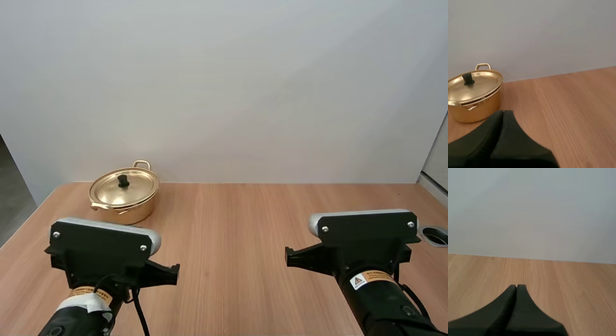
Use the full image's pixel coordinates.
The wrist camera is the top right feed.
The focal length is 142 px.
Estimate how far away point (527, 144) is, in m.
0.063
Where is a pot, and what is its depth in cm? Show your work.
Pixel: (470, 97)
Edges: (448, 109), (502, 80)
Apparent size = sqrt((502 - 448)**2 + (109 - 80)**2) = 61 px
True size ~ 13.9 cm
Distance = focal length * true size / apparent size = 142 * 13.9 / 61 = 32.4 cm
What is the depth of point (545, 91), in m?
0.426
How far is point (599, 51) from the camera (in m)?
0.485
